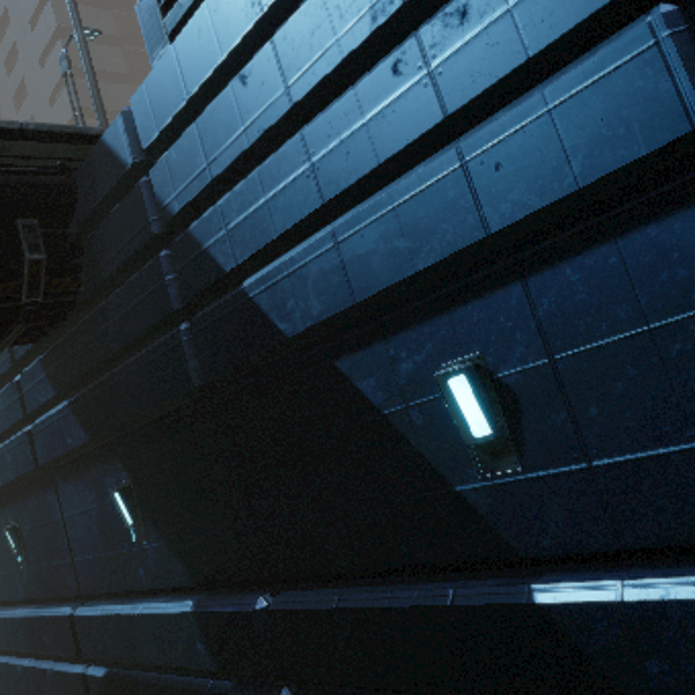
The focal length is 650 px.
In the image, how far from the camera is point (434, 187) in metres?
4.70

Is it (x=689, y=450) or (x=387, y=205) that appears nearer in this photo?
(x=689, y=450)

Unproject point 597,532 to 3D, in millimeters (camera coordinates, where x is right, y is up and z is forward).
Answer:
(1717, -1243, 4437)

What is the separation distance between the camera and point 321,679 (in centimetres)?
675

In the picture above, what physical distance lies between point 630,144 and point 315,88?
2.90 metres

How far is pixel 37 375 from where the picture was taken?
11.5 metres

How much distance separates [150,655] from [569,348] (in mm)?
7923

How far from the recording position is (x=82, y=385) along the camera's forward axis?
411 inches

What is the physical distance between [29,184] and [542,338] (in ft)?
24.0

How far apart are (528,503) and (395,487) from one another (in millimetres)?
1365

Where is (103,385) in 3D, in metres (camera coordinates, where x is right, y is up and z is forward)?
(-3.35, -0.47, 9.59)

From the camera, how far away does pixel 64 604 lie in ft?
42.1

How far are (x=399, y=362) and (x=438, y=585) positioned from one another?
186cm

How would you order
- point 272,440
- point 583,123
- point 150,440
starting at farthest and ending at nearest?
point 150,440, point 272,440, point 583,123

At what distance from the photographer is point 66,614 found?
1204 cm

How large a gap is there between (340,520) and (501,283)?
3.03 meters

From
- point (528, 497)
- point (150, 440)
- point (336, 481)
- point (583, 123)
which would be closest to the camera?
point (583, 123)

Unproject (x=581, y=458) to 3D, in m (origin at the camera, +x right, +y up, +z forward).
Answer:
(1.61, -0.75, 4.43)

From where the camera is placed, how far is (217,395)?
307 inches

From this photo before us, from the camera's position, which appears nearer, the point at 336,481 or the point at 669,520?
the point at 669,520

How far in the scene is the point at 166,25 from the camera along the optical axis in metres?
7.86

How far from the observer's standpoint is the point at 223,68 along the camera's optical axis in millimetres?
6456
